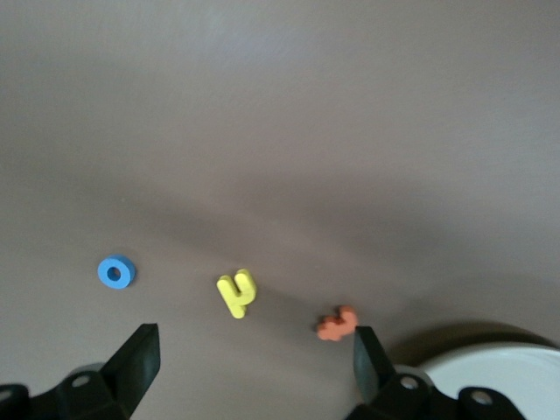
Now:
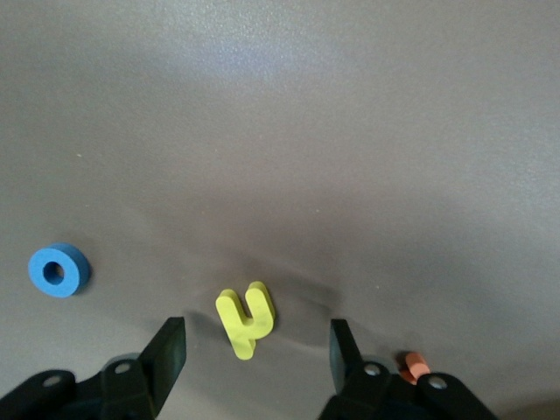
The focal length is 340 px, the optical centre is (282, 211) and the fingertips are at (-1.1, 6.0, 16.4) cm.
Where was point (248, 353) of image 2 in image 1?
[241, 313]
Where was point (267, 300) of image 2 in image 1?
[249, 280]
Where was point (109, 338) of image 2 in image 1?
[151, 311]
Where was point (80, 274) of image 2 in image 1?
[130, 273]
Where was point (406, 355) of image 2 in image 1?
[340, 307]
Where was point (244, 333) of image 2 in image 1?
[236, 302]
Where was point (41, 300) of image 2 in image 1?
[107, 291]
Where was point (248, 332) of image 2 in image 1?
[239, 301]
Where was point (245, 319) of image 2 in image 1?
[237, 293]
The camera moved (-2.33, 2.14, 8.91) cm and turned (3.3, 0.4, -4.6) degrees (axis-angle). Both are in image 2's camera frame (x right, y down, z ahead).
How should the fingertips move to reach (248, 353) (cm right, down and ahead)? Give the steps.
Match in image 1: (241, 313)
Lens distortion: small
Without the rotation = (241, 313) rotated by (-3.3, -0.4, 4.6) degrees = (229, 331)
Disparity in y = 331 - 353 = -22 px
Pixels from centre = 331 - 211 = 120 px
Depth = (focal length × move down - pixels from centre × move ahead) / disparity = (340 × 2.14 - 120 × 8.91) / (-22) = (727.6 - 1069.2) / (-22) = -341.6 / (-22) = 15.5 cm
Right of the camera = (x - centre x) × depth / focal length = (248 - 282) × 15.5 / 340 = -1.6 cm
Down from the camera = (y - centre y) × depth / focal length = (353 - 211) × 15.5 / 340 = 6.5 cm
Offset = (right, down, depth) - fingertips = (-1.6, 6.5, 15.5) - (-1.1, 6.0, 16.4) = (-0.5, 0.5, -0.9) cm
Would closing now pinch that exact spot? yes
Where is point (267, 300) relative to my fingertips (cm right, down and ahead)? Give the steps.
Match in image 1: (249, 280)
Lens distortion: small
Without the rotation = (249, 280) rotated by (-3.3, -0.4, 4.6) degrees = (240, 298)
Disparity in x = 240 - 267 = -27 px
Pixels from centre = 240 - 282 = -42 px
Depth = (focal length × move right - pixels from centre × move ahead) / disparity = (340 × (-2.33) - (-42) × 8.91) / (-27) = (-792.2 - (-374.22)) / (-27) = -417.98 / (-27) = 15.5 cm
Right of the camera = (x - centre x) × depth / focal length = (267 - 282) × 15.5 / 340 = -0.7 cm
Down from the camera = (y - centre y) × depth / focal length = (300 - 211) × 15.5 / 340 = 4.1 cm
Offset = (right, down, depth) - fingertips = (-0.7, 4.1, 15.5) - (-1.1, 6.0, 16.4) = (0.4, -1.9, -0.9) cm
Would closing now pinch that exact spot? no
